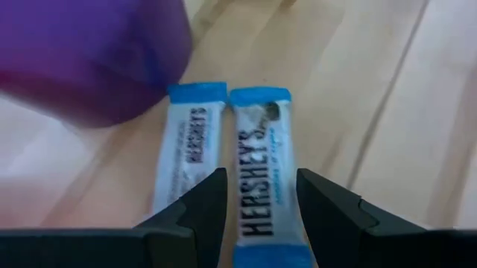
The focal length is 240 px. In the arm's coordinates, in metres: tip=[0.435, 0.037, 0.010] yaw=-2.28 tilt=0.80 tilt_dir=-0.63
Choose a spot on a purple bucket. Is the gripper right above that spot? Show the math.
Purple bucket: at (90, 51)
Spot straight below the gripper: (263, 181)
Gap right in the image ~ -0.066 m
Gap up in the image ~ 0.041 m
Image right, in the arm's axes = (cos(yaw), sin(yaw)) = (cos(-2.28), sin(-2.28)) = (-0.651, -0.759)
Image up, in the arm's axes = (-sin(yaw), cos(yaw)) = (0.759, -0.651)
Move = gap right * image right + gap up * image up = -0.066 * (-0.651, -0.759) + 0.041 * (0.759, -0.651) = (0.074, 0.023) m
Goal = tip + move = (0.435, 0.037) + (0.074, 0.023) = (0.509, 0.060) m
Length of the move = sqrt(0.074**2 + 0.023**2) = 0.077 m
Lined up (within 0.02 m)? 0.077 >= 0.02, so no
